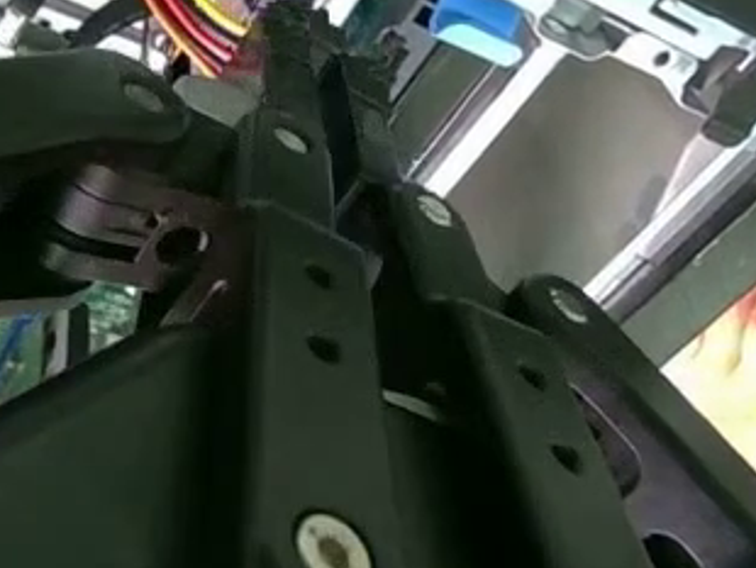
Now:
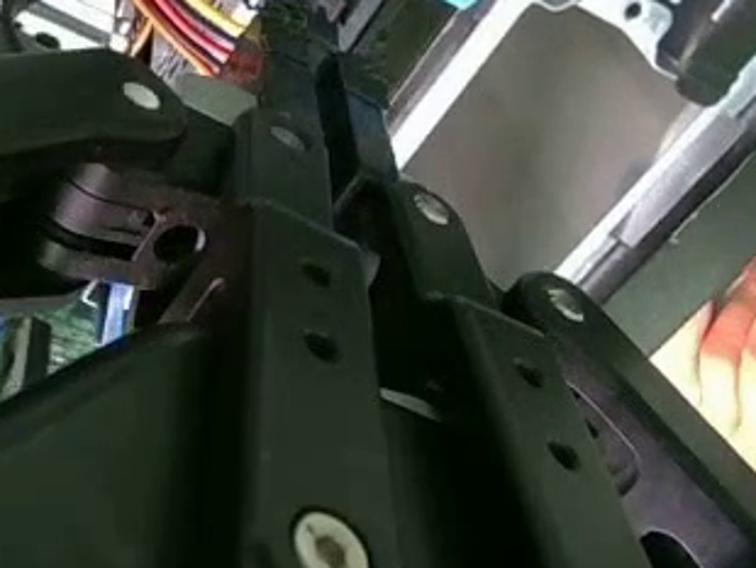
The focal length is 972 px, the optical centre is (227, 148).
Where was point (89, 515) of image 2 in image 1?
on the gripper
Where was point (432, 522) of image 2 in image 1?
on the gripper
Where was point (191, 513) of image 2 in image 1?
on the gripper
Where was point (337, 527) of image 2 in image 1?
on the gripper
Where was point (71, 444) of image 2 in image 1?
on the gripper
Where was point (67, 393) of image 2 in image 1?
on the gripper
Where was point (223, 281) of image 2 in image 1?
on the gripper
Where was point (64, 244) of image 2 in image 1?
on the gripper
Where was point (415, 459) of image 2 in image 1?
on the gripper
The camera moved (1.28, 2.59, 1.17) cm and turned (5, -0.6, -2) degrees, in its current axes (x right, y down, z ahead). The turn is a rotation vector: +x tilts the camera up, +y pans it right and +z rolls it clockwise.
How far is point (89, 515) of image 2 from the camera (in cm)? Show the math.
Match in image 1: it moves with the camera, so can't triangulate
Depth ≈ 6.8 cm
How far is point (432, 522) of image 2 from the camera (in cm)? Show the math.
Match in image 1: it moves with the camera, so can't triangulate
Depth ≈ 8.1 cm
